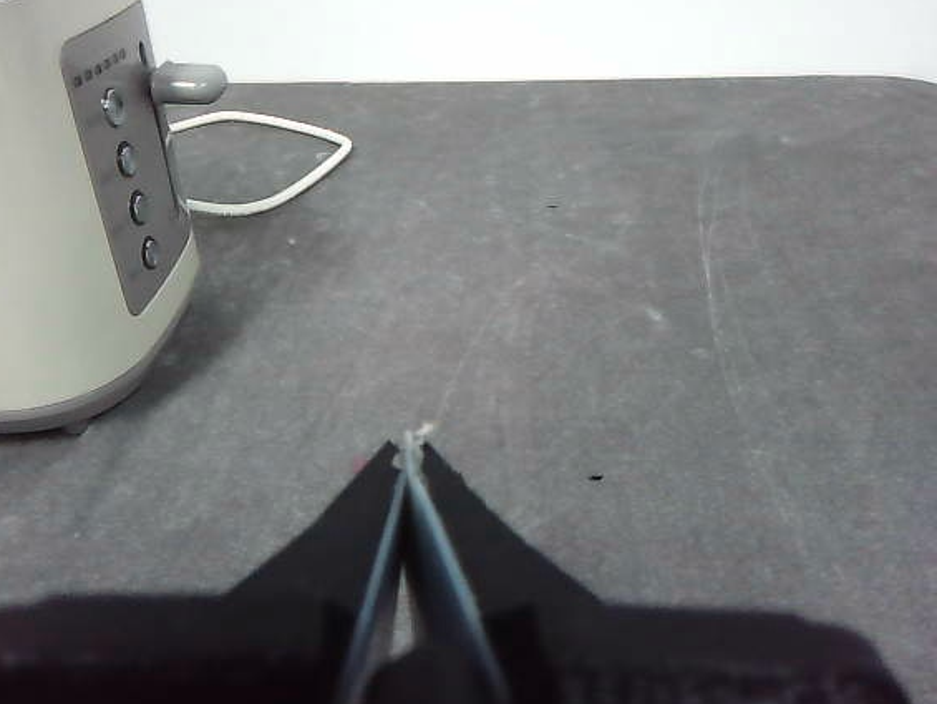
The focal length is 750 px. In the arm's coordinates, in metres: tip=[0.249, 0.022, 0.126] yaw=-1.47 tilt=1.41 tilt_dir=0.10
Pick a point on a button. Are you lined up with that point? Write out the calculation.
Button: pixel (113, 108)
Going straight down, the gripper lands: below the image
Gap right in the image ≈ -0.115 m
Gap up in the image ≈ 0.183 m
Image right, in the arm's axes = (cos(yaw), sin(yaw)) = (cos(-1.47), sin(-1.47)) = (0.101, -0.995)
Image up, in the arm's axes = (-sin(yaw), cos(yaw)) = (0.995, 0.101)
Move = gap right * image right + gap up * image up = -0.115 * (0.101, -0.995) + 0.183 * (0.995, 0.101) = (0.170, 0.133) m
New position = tip + move = (0.249, 0.022) + (0.170, 0.133) = (0.419, 0.155) m
Distance to move = sqrt(0.170^2 + 0.133^2) = 0.216 m
Lined up (within 0.02 m)? 0.216 >= 0.02, so no
